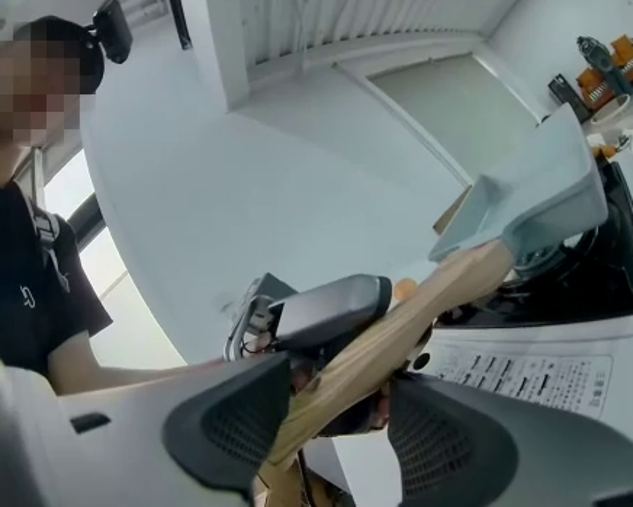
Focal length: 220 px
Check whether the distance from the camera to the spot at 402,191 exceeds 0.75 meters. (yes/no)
yes
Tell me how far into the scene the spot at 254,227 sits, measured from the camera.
1.27 meters
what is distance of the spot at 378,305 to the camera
0.10 meters
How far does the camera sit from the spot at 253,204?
1.31 meters
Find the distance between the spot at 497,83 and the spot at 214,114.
4.70 meters
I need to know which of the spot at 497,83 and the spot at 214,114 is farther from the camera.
the spot at 497,83
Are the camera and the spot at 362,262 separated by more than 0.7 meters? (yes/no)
yes
